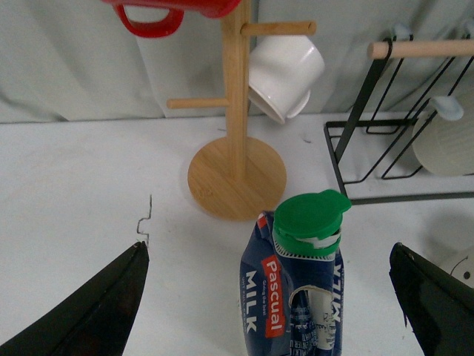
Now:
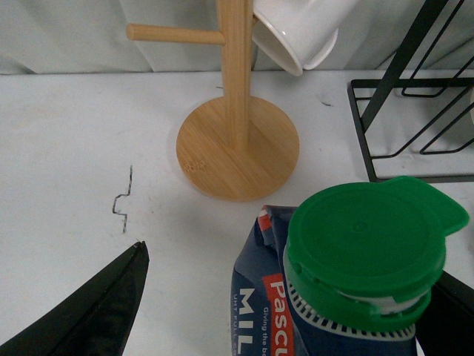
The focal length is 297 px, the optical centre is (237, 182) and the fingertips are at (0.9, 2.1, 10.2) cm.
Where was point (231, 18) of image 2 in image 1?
[234, 89]
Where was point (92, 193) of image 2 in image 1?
[120, 218]
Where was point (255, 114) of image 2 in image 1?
[250, 151]
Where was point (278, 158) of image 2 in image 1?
[269, 185]
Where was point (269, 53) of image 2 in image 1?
[260, 107]
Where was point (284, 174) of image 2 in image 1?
[275, 198]
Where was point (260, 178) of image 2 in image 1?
[256, 202]
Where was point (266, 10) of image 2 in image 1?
[257, 83]
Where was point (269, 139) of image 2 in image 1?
[262, 170]
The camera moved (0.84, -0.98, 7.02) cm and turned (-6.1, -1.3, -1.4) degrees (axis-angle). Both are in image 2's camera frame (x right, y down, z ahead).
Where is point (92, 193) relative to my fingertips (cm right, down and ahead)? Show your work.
Match in image 1: (120, 218)
Lens distortion: small
With the camera's turn undone = (120, 218) rotated by (6.1, 1.3, 1.4) degrees = (128, 183)
Shift in x = 128 - 92 = 36 px
Pixels from centre = 128 - 237 = -109 px
Depth = (focal length · move right - pixels from centre · move ahead) / shift = (297 · 0.84 - (-109) · 7.02) / 36 = (249.48 - (-765.18)) / 36 = 1014.66 / 36 = 28.2 cm
Right of the camera = (x - centre x) · depth / focal length = (92 - 237) · 28.2 / 297 = -13.8 cm
Down from the camera = (y - centre y) · depth / focal length = (193 - 182) · 28.2 / 297 = 1.0 cm
From the fingertips = (right, down, depth) - fingertips = (-13.8, 1.0, 28.2) - (0.9, 2.1, 10.2) = (-14.7, -1.1, 18.0) cm
Would the fingertips close on that exact spot? no
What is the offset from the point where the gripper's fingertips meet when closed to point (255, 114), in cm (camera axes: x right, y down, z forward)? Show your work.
Match in image 1: (250, 151)
Lens distortion: small
With the camera's turn undone = (250, 151) rotated by (6.1, 1.3, 1.4) degrees = (258, 119)
Shift in y = 119 - 114 = 5 px, too small to triangulate
Depth ≈ 31.1 cm
Right of the camera = (x - centre x) · depth / focal length = (255 - 237) · 31.1 / 297 = 1.9 cm
Down from the camera = (y - centre y) · depth / focal length = (114 - 182) · 31.1 / 297 = -7.1 cm
From the fingertips = (right, down, depth) - fingertips = (1.9, -7.1, 31.1) - (0.9, 2.1, 10.2) = (1.0, -9.2, 20.9) cm
Would the fingertips close on that exact spot? no
